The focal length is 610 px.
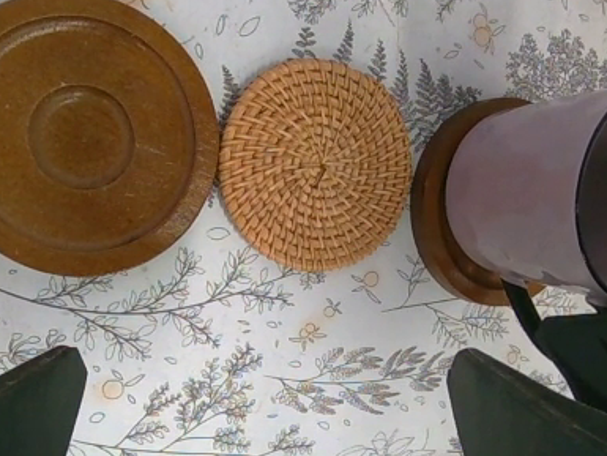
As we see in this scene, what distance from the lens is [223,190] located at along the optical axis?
0.877ft

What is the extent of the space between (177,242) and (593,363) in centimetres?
18.2

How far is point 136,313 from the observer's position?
260 mm

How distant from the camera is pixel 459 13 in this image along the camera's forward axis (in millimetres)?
324

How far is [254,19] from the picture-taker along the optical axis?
278 millimetres

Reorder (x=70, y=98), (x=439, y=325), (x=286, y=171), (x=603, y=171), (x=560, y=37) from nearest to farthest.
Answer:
(x=70, y=98) → (x=286, y=171) → (x=603, y=171) → (x=439, y=325) → (x=560, y=37)

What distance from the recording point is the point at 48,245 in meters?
0.23

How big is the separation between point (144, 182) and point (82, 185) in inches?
0.95

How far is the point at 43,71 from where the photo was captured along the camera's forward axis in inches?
9.20

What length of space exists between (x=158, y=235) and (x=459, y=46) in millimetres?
184

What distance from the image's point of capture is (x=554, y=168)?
242 millimetres

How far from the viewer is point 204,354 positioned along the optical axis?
273 millimetres

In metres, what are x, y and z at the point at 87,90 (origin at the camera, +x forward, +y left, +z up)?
(0.242, 0.085, 0.054)

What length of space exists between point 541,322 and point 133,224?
0.614 feet

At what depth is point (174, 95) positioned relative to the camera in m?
0.25

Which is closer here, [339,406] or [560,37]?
[339,406]

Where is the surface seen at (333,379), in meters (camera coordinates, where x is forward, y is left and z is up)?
(0.302, -0.015, -0.076)

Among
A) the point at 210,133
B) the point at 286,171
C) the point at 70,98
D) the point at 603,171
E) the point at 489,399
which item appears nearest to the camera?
the point at 489,399

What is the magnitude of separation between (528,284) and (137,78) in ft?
0.73

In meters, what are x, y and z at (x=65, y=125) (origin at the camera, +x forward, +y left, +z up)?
(0.240, 0.093, 0.040)

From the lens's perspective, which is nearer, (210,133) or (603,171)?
(210,133)

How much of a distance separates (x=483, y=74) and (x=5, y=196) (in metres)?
0.24

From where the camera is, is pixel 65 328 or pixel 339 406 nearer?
pixel 65 328
